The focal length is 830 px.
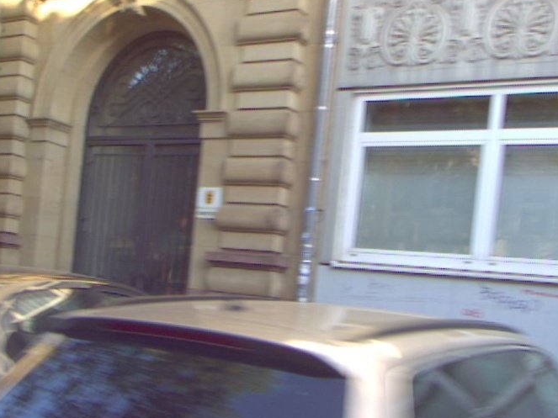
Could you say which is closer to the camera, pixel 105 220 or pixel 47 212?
pixel 47 212

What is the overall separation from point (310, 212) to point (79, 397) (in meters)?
7.36

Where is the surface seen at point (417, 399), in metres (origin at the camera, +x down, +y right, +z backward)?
(0.54, 0.41, -2.44)

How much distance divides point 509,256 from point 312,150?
245cm

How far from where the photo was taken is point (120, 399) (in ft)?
7.39

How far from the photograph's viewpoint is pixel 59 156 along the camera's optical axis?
12.0 meters

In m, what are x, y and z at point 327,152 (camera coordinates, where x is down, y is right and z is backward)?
(-0.60, 0.54, -9.76)

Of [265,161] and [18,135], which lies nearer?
[265,161]

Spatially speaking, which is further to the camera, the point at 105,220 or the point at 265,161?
the point at 105,220

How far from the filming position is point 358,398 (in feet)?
7.24

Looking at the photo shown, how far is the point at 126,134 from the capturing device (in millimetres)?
13975

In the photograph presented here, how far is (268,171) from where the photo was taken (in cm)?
975

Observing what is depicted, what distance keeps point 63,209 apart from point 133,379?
10.1 m

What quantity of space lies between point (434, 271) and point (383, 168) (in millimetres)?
1399

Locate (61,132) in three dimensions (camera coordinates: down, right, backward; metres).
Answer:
(-1.05, -3.13, -11.99)

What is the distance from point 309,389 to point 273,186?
7.66 m

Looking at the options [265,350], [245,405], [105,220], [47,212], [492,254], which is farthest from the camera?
[105,220]

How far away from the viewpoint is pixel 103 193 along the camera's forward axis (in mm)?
13603

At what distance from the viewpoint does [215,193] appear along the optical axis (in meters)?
10.2

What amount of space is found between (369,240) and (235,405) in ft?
24.8

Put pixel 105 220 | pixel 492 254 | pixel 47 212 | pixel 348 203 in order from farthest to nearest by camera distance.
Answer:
pixel 105 220
pixel 47 212
pixel 348 203
pixel 492 254

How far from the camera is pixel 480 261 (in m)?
8.79

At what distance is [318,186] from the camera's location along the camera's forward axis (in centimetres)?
970
